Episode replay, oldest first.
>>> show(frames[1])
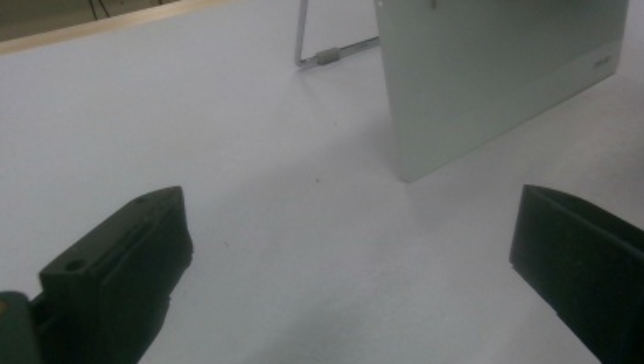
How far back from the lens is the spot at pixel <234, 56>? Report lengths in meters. Roughly 0.305 metres from the viewpoint.
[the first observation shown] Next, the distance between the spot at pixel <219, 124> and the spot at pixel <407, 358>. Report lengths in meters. roughly 0.179 metres
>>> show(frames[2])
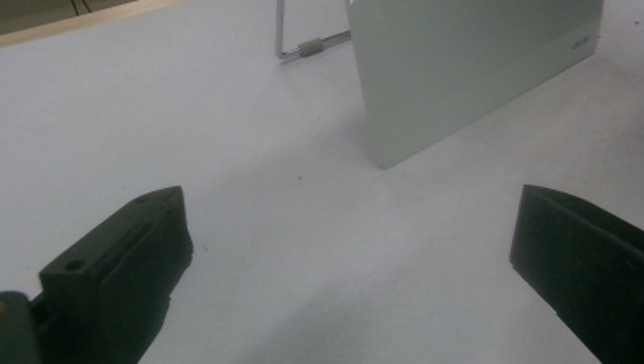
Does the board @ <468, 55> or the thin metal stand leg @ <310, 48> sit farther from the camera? I think the thin metal stand leg.
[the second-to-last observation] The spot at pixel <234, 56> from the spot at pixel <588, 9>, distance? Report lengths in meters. Roughly 0.258 metres.
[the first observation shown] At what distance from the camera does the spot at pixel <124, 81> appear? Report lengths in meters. That's 0.278 metres.
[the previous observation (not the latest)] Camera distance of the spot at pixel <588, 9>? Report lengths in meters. 0.232 metres, roughly.
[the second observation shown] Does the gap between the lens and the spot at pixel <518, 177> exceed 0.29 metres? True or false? False
